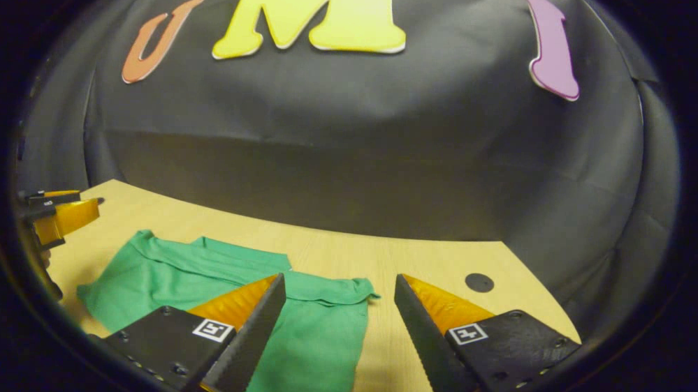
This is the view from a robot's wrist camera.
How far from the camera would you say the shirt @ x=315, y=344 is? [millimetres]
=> 175 millimeters
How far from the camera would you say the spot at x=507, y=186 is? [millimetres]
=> 325 millimeters
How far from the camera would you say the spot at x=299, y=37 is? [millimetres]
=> 259 millimeters
